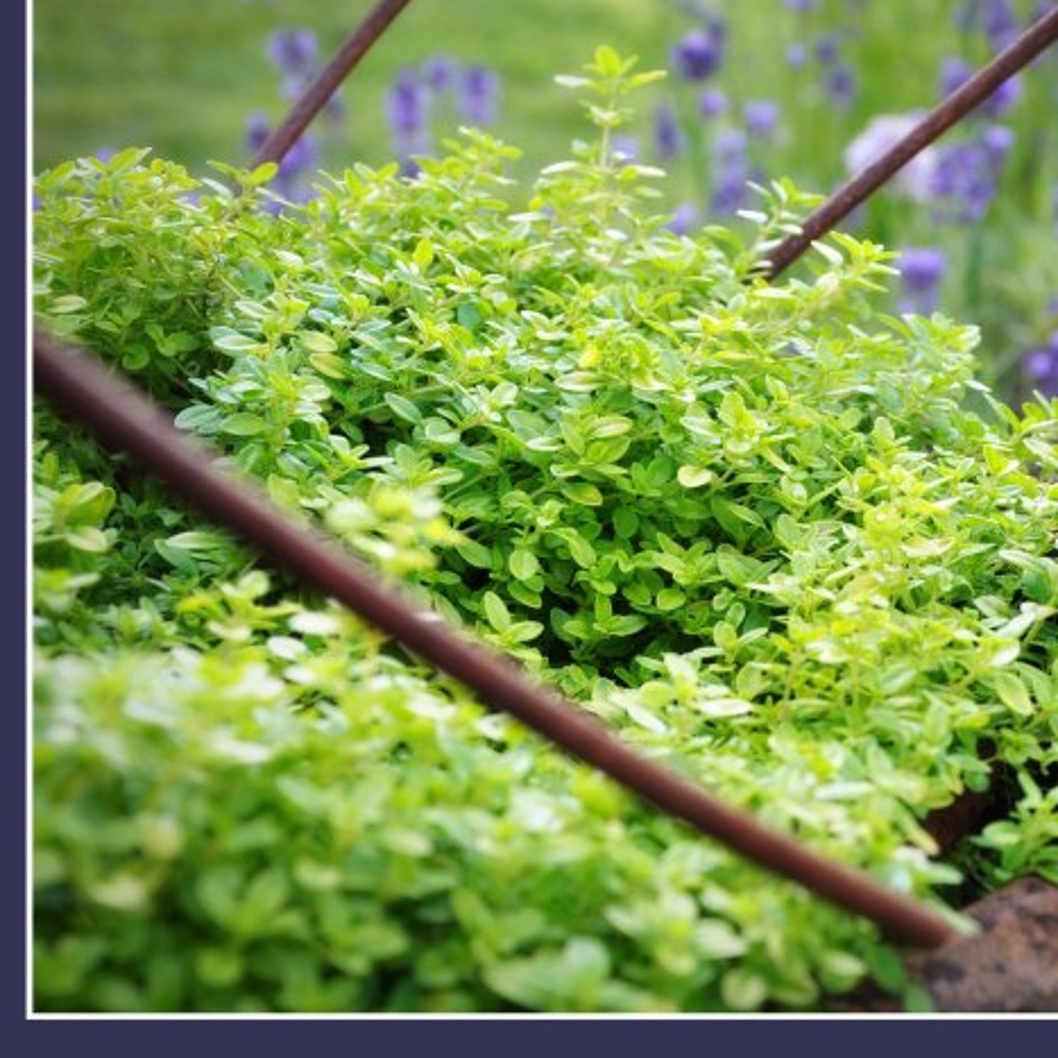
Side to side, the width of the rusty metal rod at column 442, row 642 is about 0.8 cm.
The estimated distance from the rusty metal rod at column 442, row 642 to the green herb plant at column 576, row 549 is 12.8 cm.
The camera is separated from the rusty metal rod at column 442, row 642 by 51.4 cm.
